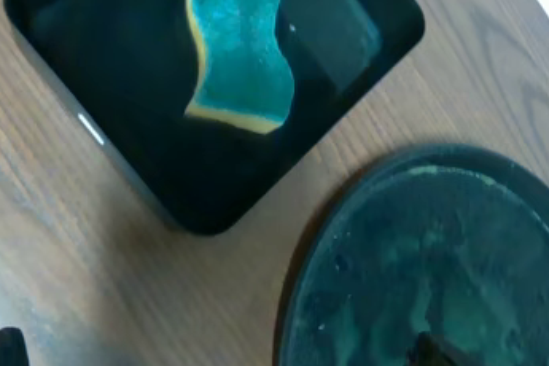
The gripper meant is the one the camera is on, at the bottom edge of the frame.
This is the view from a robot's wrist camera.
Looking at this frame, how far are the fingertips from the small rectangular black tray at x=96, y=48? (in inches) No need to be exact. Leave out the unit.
11
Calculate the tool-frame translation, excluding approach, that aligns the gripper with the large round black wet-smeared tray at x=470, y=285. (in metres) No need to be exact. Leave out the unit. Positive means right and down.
[0.20, 0.19]
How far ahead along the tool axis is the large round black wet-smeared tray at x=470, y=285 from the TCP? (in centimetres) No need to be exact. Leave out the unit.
26
